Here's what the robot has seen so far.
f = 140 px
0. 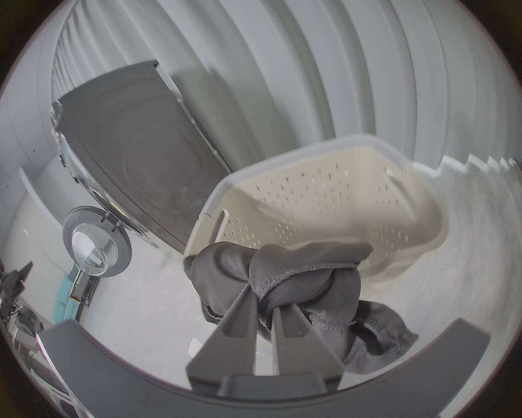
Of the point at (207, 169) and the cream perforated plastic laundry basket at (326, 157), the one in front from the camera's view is the cream perforated plastic laundry basket at (326, 157).
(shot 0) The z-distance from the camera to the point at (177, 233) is 39.6 centimeters.
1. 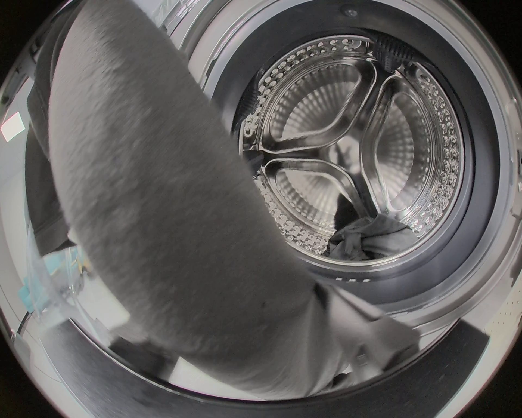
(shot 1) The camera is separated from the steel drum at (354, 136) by 27.4 centimeters.
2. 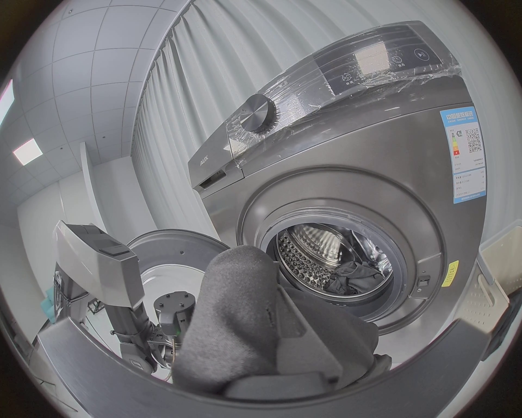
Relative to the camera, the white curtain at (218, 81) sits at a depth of 75.9 centimeters.
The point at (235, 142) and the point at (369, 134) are 20.9 centimeters apart.
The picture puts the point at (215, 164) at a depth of 29.1 centimeters.
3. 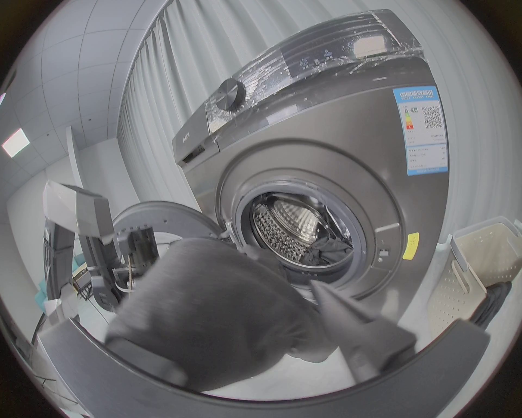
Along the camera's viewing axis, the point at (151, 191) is 215.3 centimeters out.
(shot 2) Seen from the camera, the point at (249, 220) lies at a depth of 32.4 centimeters.
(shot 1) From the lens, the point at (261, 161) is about 43.3 centimeters away.
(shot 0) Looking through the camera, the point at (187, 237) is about 42.7 centimeters away.
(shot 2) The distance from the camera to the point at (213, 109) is 86.8 centimeters.
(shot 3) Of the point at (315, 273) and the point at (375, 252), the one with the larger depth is the point at (315, 273).
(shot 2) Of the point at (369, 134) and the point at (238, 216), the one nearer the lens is the point at (369, 134).
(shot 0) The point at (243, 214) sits 40.1 centimeters from the camera.
